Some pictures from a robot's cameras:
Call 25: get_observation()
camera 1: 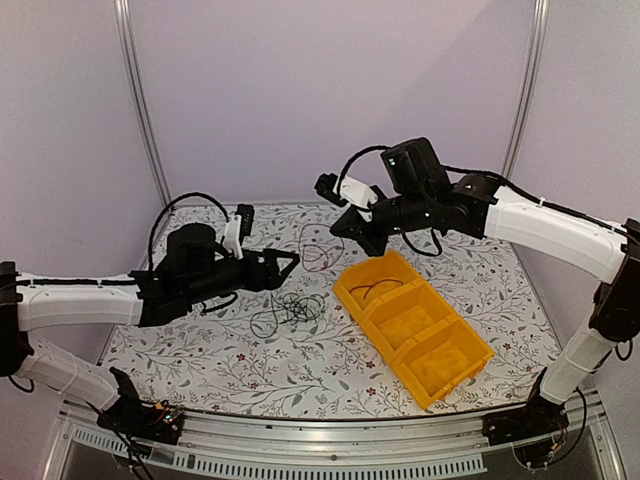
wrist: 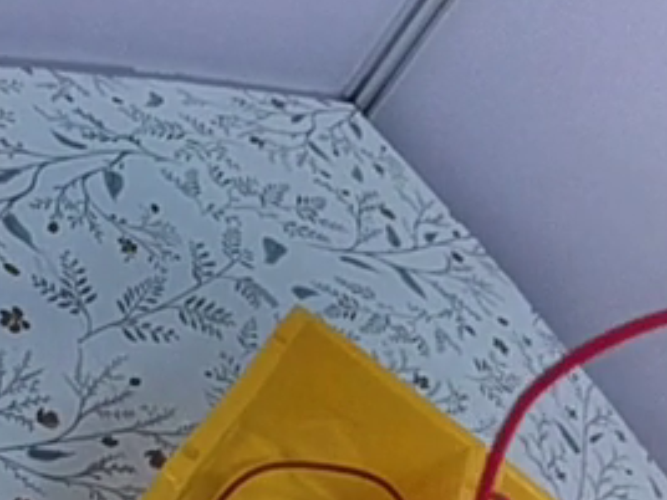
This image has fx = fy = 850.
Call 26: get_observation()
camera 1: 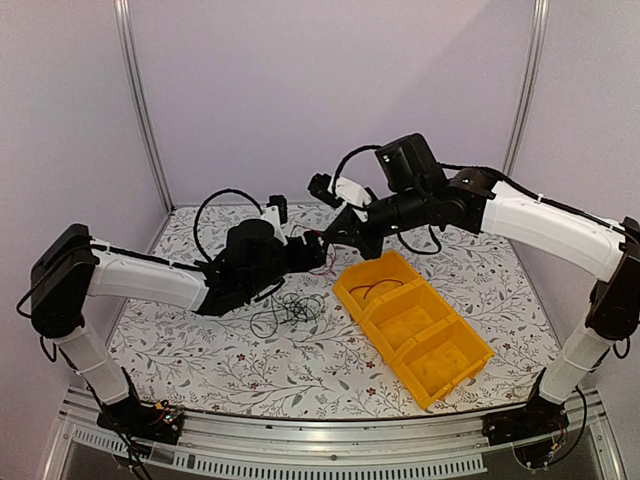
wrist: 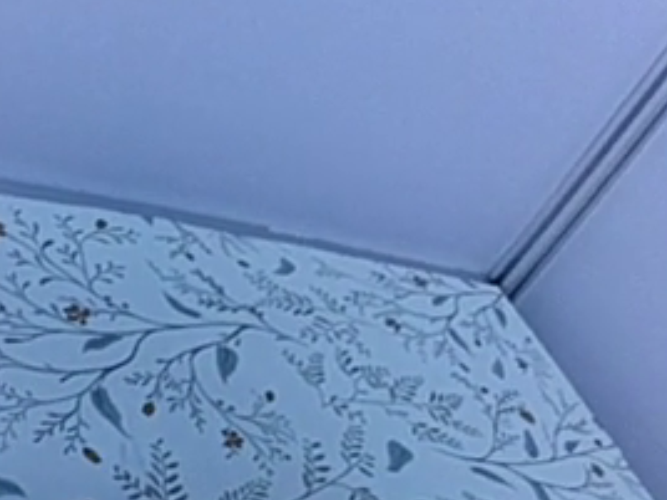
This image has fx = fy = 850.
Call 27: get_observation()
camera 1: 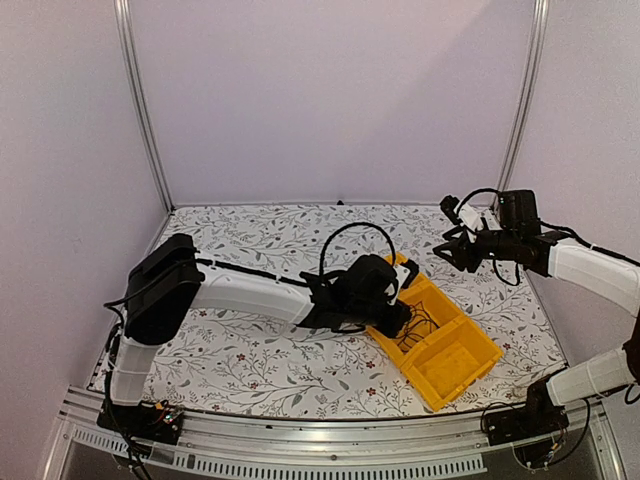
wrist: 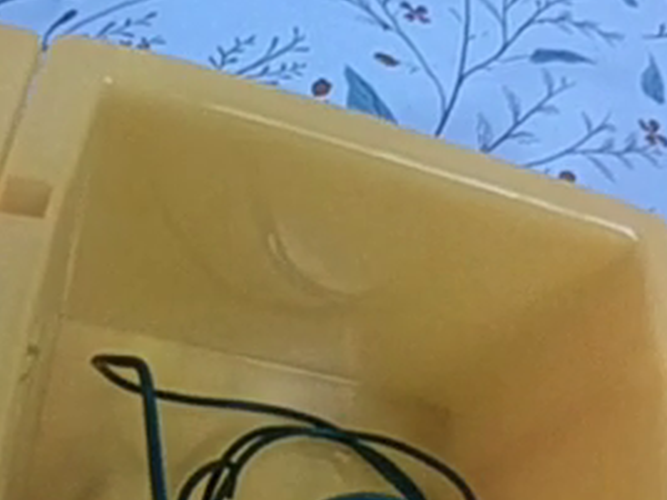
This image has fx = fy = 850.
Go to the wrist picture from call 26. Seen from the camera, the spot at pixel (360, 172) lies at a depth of sixty-seven centimetres.
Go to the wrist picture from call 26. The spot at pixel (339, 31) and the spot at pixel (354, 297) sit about nineteen centimetres from each other.
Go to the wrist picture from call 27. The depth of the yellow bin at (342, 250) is sixteen centimetres.
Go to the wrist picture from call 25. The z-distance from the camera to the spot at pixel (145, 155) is fifty-eight centimetres.
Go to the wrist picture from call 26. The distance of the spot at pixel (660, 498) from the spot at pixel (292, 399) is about forty centimetres.
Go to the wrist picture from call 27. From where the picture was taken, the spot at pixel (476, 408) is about nineteen centimetres away.
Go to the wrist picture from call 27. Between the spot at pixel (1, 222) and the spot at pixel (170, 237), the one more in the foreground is the spot at pixel (1, 222).
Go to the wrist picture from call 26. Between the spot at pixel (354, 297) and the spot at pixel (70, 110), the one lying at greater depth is the spot at pixel (354, 297).
